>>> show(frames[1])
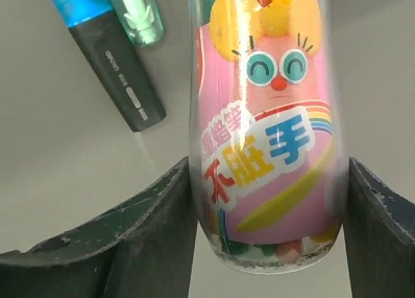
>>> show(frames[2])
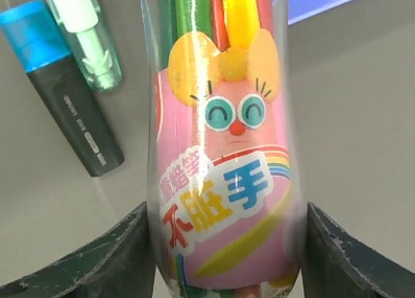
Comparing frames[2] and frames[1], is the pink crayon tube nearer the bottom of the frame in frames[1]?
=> No
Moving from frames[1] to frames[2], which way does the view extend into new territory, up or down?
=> Up
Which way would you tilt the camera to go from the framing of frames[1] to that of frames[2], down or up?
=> Up
